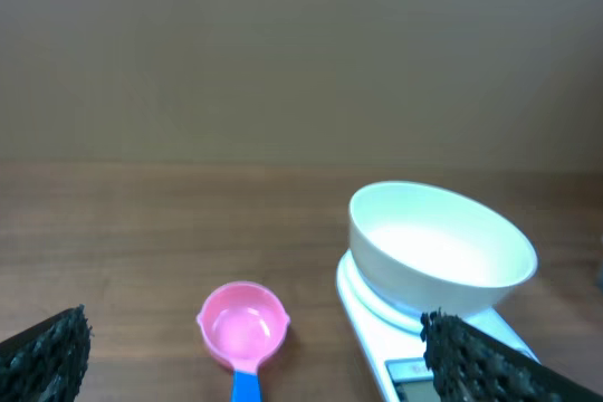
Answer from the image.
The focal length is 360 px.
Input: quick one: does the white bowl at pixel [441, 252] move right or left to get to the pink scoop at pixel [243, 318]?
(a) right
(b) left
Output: b
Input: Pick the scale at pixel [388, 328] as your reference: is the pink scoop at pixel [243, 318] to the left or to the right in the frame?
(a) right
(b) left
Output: b
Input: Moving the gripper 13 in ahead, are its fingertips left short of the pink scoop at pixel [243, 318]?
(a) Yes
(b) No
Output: b
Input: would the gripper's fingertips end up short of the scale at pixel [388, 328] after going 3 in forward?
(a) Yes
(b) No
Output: a
